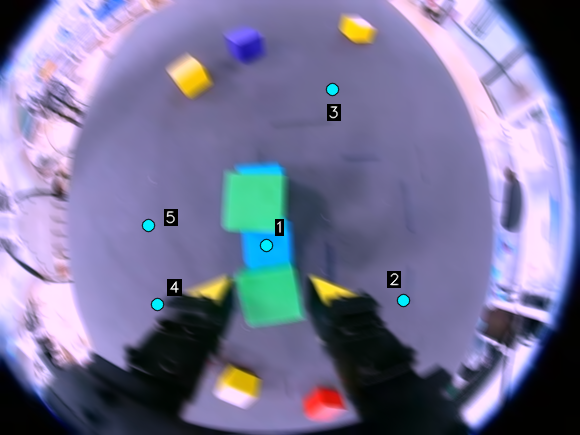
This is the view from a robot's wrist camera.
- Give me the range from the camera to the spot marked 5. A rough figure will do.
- I'd estimate 154 millimeters.
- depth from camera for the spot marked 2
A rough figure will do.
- Estimated at 143 millimeters.
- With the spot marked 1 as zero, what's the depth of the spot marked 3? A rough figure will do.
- My estimate is 37 millimeters.
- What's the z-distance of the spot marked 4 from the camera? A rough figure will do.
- Approximately 148 millimeters.
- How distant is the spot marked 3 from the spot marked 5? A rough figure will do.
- About 226 millimeters apart.
